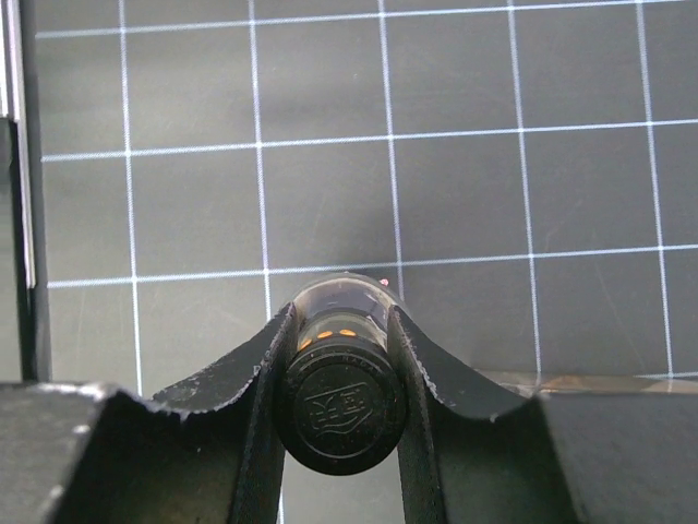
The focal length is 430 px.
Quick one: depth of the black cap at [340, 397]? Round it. 10 cm
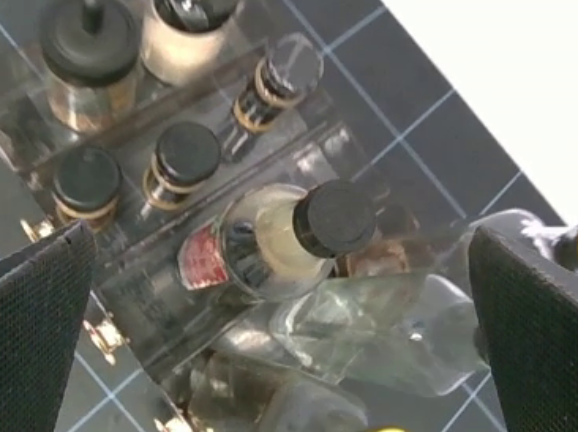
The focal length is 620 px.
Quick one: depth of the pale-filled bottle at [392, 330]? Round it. 33 cm
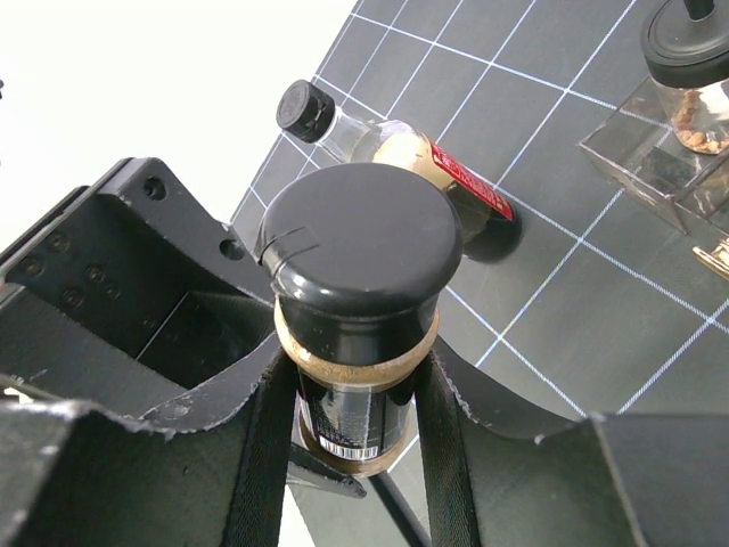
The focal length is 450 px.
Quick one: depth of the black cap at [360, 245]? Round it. 8 cm
